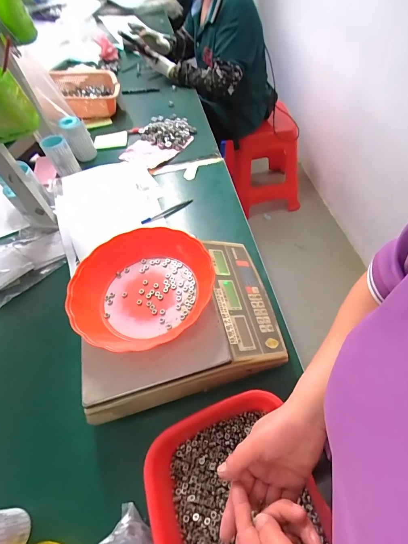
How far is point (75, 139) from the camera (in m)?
0.840
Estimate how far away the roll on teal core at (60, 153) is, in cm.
80.4
